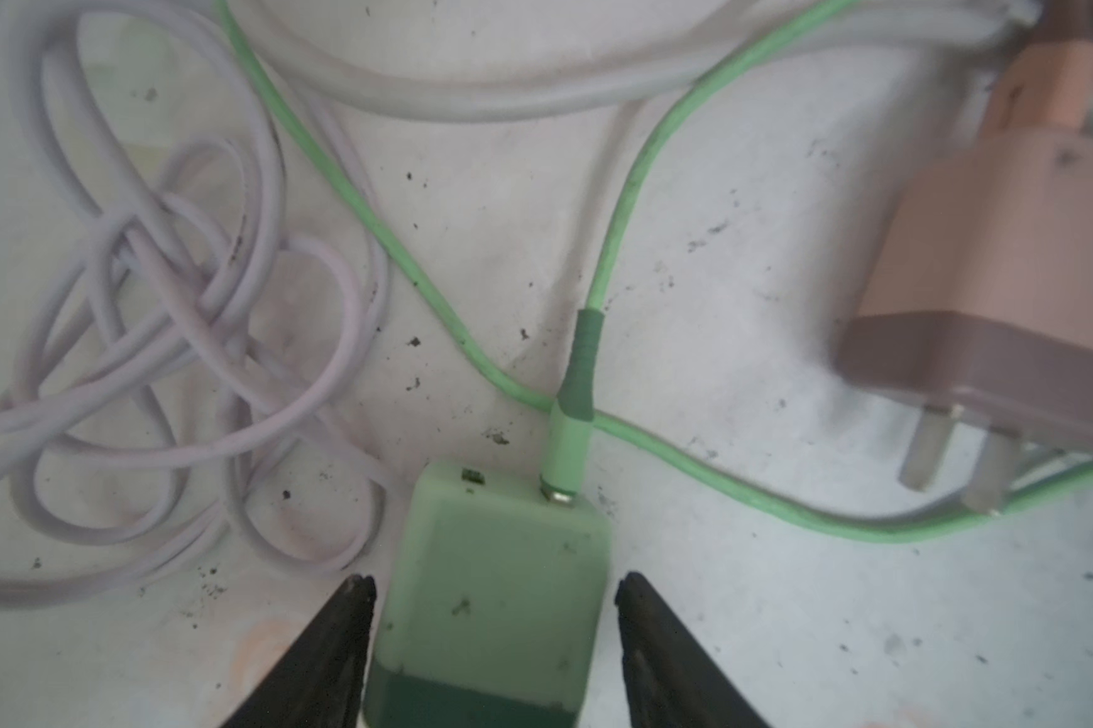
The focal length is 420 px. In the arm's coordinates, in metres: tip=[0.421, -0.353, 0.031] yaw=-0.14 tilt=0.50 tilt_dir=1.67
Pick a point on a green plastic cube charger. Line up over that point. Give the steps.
Green plastic cube charger: at (479, 668)
Going straight down, the gripper lands at: (493, 605)
Gap right in the image ≈ 0.000 m
Gap up in the image ≈ -0.001 m
Image right, in the arm's axes = (cos(yaw), sin(yaw)) = (cos(-0.14), sin(-0.14)) = (0.990, -0.140)
Image up, in the arm's axes = (-sin(yaw), cos(yaw)) = (0.140, 0.990)
Move = gap right · image right + gap up · image up = 0.000 · (0.990, -0.140) + (-0.001) · (0.140, 0.990) = (0.000, -0.001) m
Target = tip + move = (0.421, -0.353) + (0.000, -0.001) = (0.421, -0.354) m
Distance to move = √(0.000² + (-0.001)²) = 0.001 m
Already lined up (within 0.02 m)? 0.001 < 0.02, so yes
